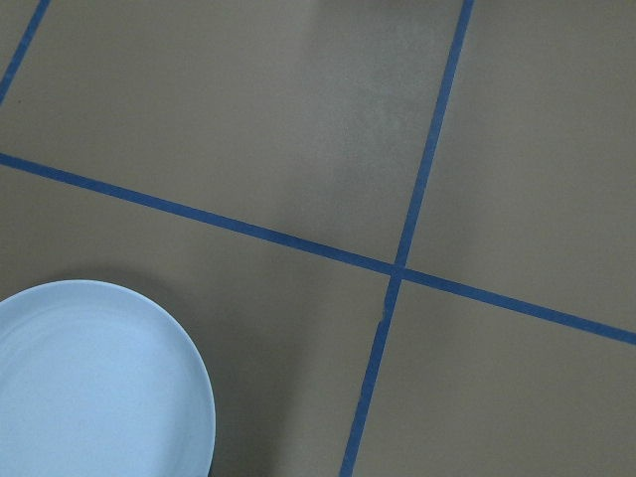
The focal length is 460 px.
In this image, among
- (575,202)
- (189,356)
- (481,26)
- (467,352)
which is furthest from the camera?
(481,26)

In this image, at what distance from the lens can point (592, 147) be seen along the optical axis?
1.421 ft

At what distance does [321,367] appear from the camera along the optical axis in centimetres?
38.9

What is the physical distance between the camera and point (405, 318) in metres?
0.399

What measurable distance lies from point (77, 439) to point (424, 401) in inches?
11.28

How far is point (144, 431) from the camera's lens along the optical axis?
0.374 meters

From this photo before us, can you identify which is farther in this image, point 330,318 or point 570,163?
point 570,163

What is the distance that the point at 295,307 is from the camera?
0.399 meters

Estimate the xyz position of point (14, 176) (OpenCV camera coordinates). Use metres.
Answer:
(-0.277, -0.055, 0.417)

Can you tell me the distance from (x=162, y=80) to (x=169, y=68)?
0.015 meters

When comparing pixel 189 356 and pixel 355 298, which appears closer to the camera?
pixel 189 356

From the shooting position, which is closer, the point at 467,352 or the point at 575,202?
the point at 467,352

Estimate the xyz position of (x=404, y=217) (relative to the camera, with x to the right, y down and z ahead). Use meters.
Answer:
(0.078, -0.018, 0.416)

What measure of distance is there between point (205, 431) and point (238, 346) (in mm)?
70

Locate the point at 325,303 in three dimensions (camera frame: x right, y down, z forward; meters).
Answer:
(0.005, 0.058, 0.400)

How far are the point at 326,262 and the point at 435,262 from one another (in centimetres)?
9.7

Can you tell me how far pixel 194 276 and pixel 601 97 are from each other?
0.421 m

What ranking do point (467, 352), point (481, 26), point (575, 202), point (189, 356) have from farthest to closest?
point (481, 26)
point (575, 202)
point (467, 352)
point (189, 356)

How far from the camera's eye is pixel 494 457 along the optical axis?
37.8 centimetres

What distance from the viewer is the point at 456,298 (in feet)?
1.321

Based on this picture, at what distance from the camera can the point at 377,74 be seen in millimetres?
444

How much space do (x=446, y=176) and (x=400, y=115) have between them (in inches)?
2.85

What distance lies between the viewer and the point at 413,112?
0.436 metres
